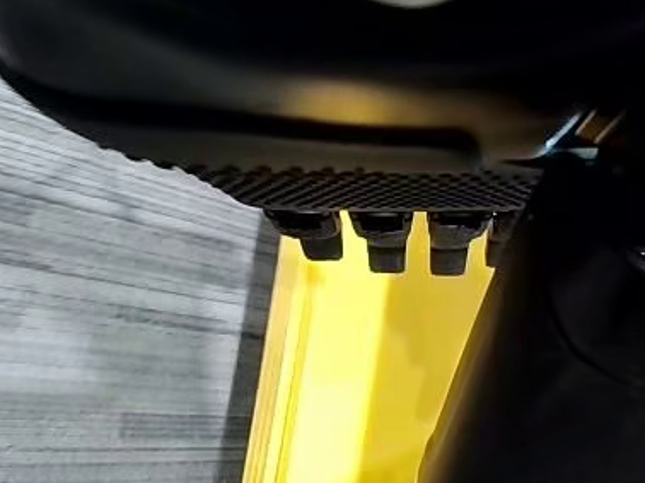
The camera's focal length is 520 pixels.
> Compare point <500, 258> with point <168, 183>: which one is closer to the camera? Use a full sentence.
Between point <500, 258> and point <168, 183>, the one that comes first in depth is point <500, 258>.
> From where this photo was taken, how far away is point <376, 466>, in m? Round it. Use a full sentence.
The estimated depth of point <376, 466> from the camera is 0.50 m.
> farther from camera: point <475, 444> than point <251, 333>? Yes or no?
no
> How far does the camera sit from point <263, 151>, in m? Round it. Use a full sentence.
From the lens, point <263, 151> is about 0.07 m away.
> Estimate the camera's range to point <446, 432>. Answer in m. Round it. Use a full sentence.
Measured from the camera, point <446, 432> is 0.07 m away.
